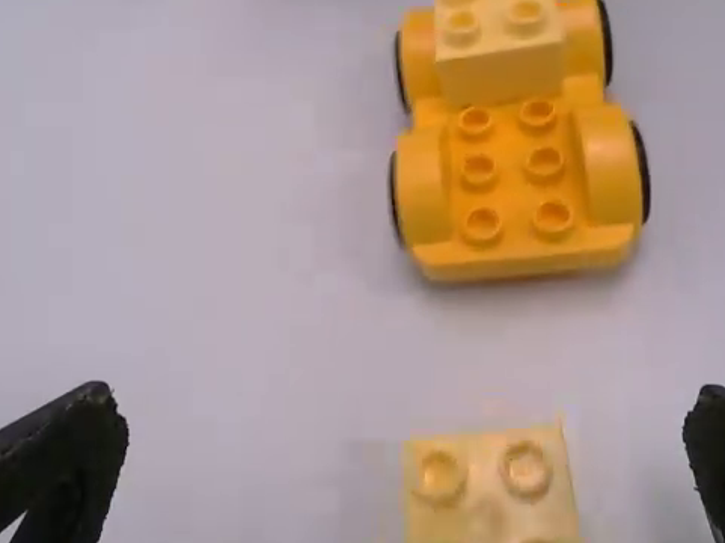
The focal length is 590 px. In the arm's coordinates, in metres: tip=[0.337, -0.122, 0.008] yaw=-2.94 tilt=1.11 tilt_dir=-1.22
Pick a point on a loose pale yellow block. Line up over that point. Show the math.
Loose pale yellow block: pixel (484, 501)
Going straight down, the gripper lands at: (437, 452)
Error right in the picture ~ 0.008 m
Error up in the picture ~ -0.009 m
Picture right, in the arm's axes = (cos(yaw), sin(yaw)) = (cos(-2.94), sin(-2.94)) = (-0.980, -0.200)
Picture up, in the arm's axes = (-sin(yaw), cos(yaw)) = (0.200, -0.980)
Move = error right * picture right + error up * picture up = 0.008 * (-0.980, -0.200) + (-0.009) * (0.200, -0.980) = (-0.010, 0.007) m
Goal = tip + move = (0.337, -0.122) + (-0.010, 0.007) = (0.327, -0.115) m
Distance to move = sqrt((-0.010)**2 + 0.007**2) = 0.012 m
Lined up before moving (within 0.02 m)? 0.012 < 0.02, so yes
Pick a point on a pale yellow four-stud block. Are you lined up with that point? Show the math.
Pale yellow four-stud block: pixel (502, 62)
Going straight down, the gripper lands at: (437, 452)
Error right in the picture ~ 0.024 m
Error up in the picture ~ 0.088 m
Picture right, in the arm's axes = (cos(yaw), sin(yaw)) = (cos(-2.94), sin(-2.94)) = (-0.980, -0.200)
Picture up, in the arm's axes = (-sin(yaw), cos(yaw)) = (0.200, -0.980)
Move = error right * picture right + error up * picture up = 0.024 * (-0.980, -0.200) + 0.088 * (0.200, -0.980) = (-0.006, -0.091) m
Goal = tip + move = (0.337, -0.122) + (-0.006, -0.091) = (0.331, -0.213) m
Distance to move = sqrt((-0.006)**2 + (-0.091)**2) = 0.091 m
Lined up (within 0.02 m)? 0.091 >= 0.02, so no
